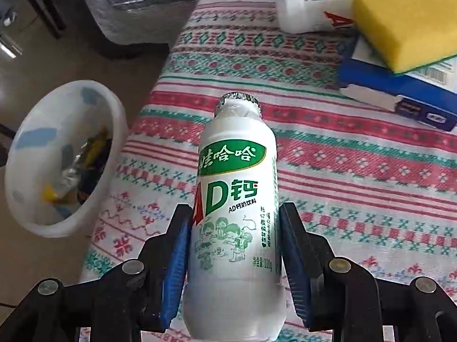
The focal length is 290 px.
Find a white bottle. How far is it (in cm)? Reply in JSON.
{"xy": [233, 301], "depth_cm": 8.5}
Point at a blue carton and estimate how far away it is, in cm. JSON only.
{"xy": [427, 94], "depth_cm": 15.9}
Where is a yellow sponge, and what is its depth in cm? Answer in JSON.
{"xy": [417, 22], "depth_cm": 14.6}
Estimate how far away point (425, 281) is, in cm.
6.4
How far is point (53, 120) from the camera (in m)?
0.343
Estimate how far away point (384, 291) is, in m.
0.068
